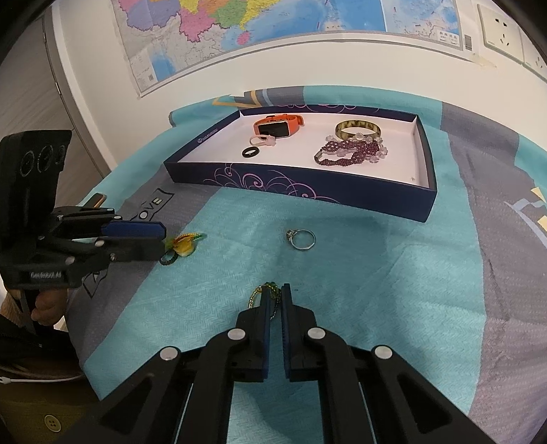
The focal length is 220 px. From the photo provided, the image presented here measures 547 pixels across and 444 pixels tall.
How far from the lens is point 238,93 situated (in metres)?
0.433

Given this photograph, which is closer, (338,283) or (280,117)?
(338,283)

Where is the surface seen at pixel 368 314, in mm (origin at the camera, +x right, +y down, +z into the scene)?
(54, 51, 106)

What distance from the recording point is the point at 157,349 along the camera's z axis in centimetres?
11.2

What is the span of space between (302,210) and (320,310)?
8.6 centimetres

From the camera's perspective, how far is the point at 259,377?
63mm

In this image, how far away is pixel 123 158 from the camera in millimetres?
1027

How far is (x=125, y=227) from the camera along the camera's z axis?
0.498ft

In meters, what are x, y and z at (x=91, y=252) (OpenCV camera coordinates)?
(-0.115, 0.017, 0.100)

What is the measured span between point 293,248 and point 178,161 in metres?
0.214

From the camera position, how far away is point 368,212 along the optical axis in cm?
16.0

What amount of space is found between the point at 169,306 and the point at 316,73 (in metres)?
0.426

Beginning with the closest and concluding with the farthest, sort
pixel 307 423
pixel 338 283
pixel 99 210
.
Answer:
pixel 307 423, pixel 338 283, pixel 99 210

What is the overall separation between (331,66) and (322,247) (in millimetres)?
352

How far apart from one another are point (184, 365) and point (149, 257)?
0.100 m

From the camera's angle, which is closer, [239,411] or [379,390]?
[379,390]

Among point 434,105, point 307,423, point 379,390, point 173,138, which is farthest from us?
point 173,138

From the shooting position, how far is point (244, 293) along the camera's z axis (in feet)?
0.439

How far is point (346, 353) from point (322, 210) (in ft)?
0.406

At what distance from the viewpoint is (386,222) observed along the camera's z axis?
14.8cm

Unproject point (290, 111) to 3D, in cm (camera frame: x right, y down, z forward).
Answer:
(2.7, -18.0, 31.6)

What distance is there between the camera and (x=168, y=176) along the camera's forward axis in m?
0.292

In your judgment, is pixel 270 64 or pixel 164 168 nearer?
pixel 164 168
